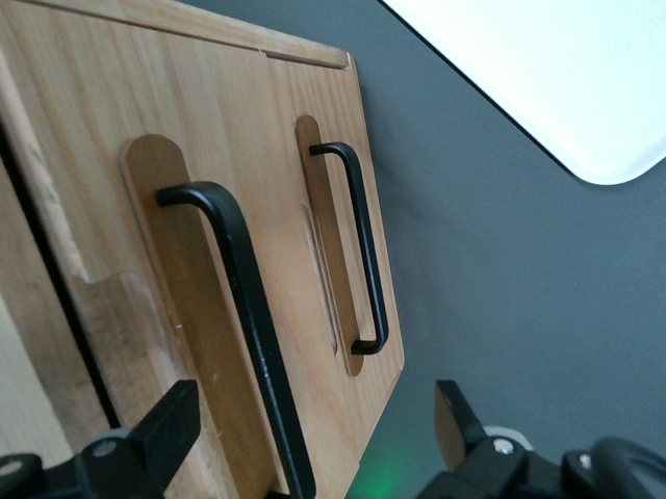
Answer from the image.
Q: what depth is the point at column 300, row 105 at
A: roughly 276 millimetres
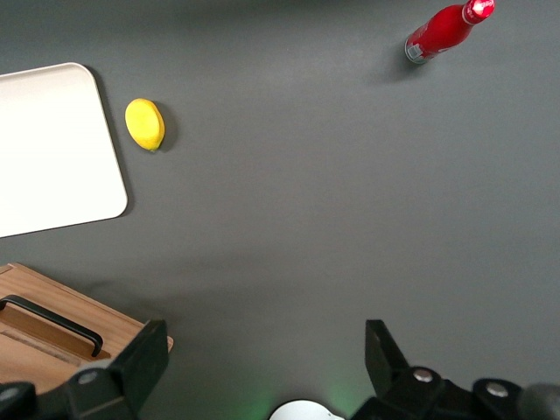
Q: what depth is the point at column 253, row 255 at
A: roughly 643 millimetres
